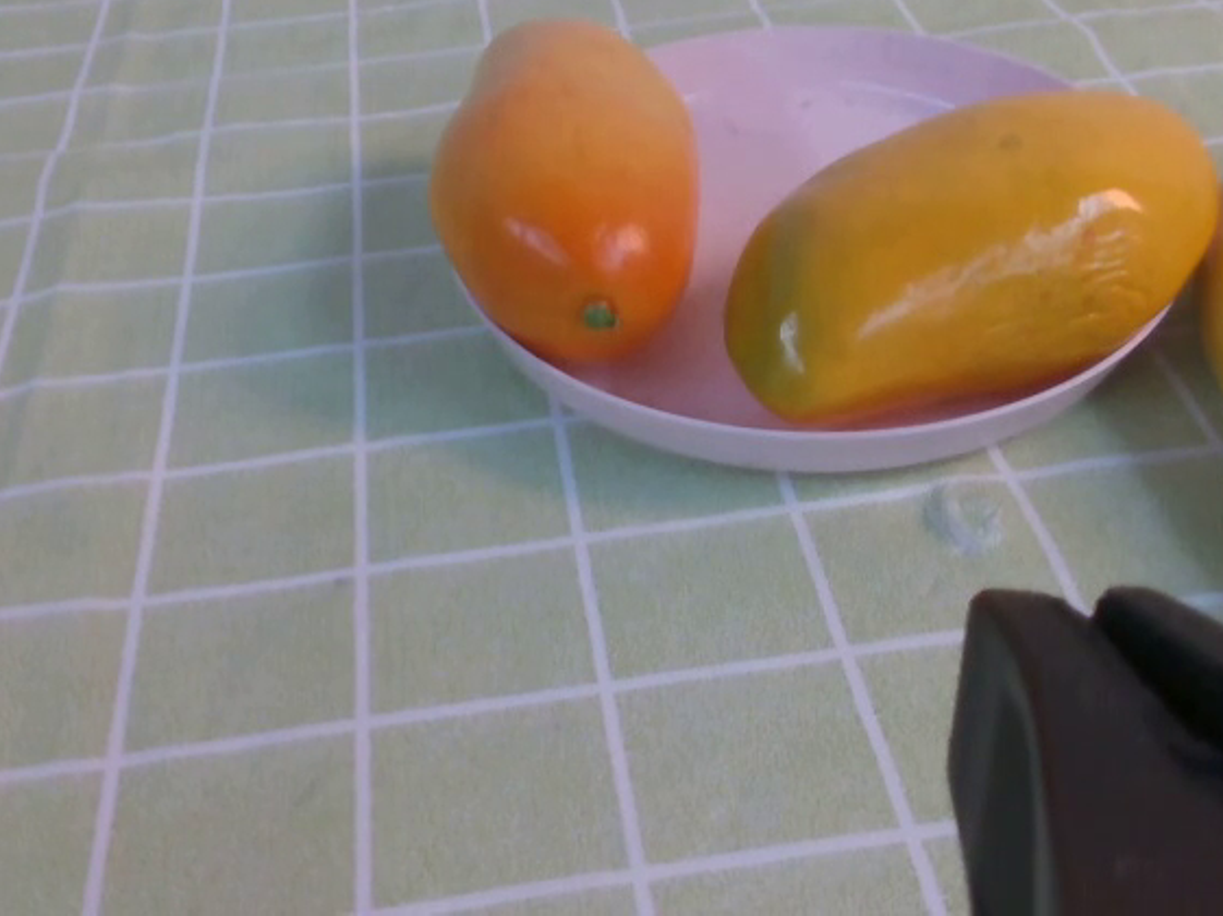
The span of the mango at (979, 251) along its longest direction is 109 millimeters.
